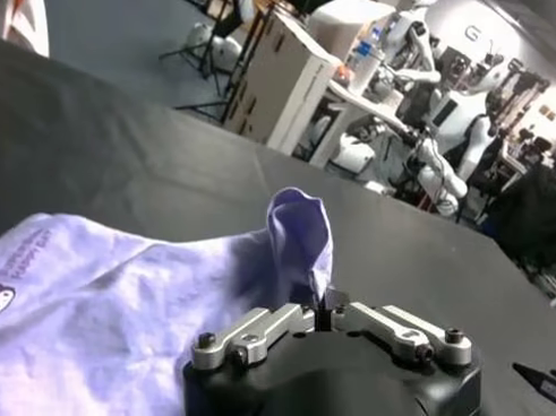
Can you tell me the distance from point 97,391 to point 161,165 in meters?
0.277

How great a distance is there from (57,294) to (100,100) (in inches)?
12.54

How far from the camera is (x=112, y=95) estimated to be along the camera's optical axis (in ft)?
1.724

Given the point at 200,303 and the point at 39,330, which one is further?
the point at 200,303

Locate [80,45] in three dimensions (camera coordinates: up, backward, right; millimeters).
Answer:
(1076, -2546, -1300)

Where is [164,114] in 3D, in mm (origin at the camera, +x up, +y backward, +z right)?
(136, -556, -164)

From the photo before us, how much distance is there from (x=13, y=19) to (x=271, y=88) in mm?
835

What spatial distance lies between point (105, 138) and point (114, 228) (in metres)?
0.150

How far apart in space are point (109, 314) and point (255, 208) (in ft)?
0.806

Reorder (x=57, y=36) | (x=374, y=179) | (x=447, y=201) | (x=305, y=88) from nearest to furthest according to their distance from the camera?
(x=305, y=88) < (x=447, y=201) < (x=57, y=36) < (x=374, y=179)

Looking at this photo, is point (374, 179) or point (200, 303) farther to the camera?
point (374, 179)

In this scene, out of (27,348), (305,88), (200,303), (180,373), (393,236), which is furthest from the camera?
(305,88)

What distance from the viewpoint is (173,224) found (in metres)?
0.385

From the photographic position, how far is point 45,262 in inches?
11.08

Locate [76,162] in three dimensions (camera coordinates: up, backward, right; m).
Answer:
(0.046, -0.389, -0.203)

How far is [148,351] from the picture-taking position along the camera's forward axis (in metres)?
0.260

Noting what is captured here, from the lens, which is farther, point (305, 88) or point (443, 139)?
point (443, 139)

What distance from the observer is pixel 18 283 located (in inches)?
10.25

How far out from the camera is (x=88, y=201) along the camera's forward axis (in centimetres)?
35.4

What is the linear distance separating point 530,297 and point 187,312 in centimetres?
72.8

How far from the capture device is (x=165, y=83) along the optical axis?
108.11 inches

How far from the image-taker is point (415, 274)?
555 millimetres

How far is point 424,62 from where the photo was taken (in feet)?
8.394
